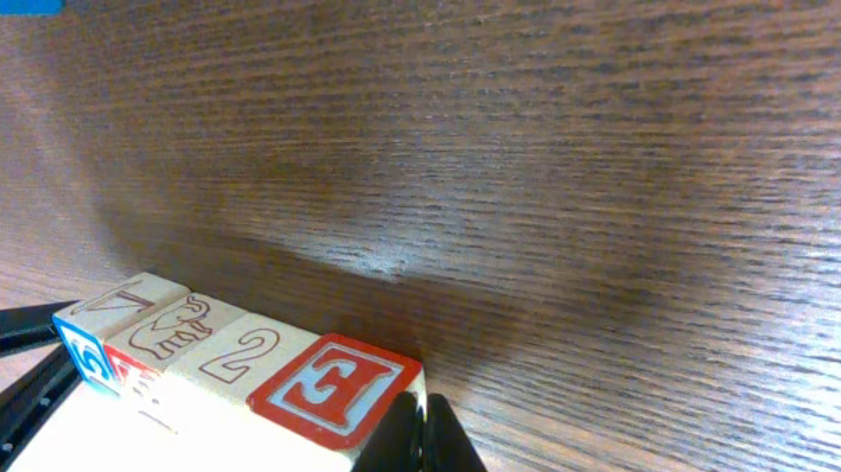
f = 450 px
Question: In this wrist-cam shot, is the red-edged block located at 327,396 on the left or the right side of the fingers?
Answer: left

